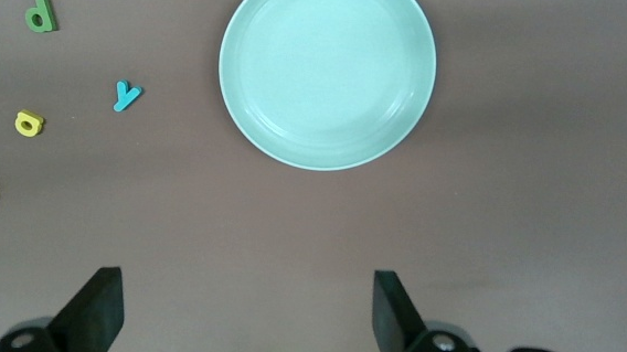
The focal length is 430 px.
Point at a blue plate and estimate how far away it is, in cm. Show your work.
Position in the image: (327, 67)
Endpoints: (220, 64), (435, 64)
Size in pixels = 435 − 220 = 215 px
Physical size ≈ 19.6 cm
Distance from the camera = focal length × physical size ÷ size in pixels = 430 × 19.6 ÷ 215 = 39.2 cm
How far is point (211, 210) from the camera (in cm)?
48.4
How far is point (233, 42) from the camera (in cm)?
39.2
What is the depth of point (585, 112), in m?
0.419
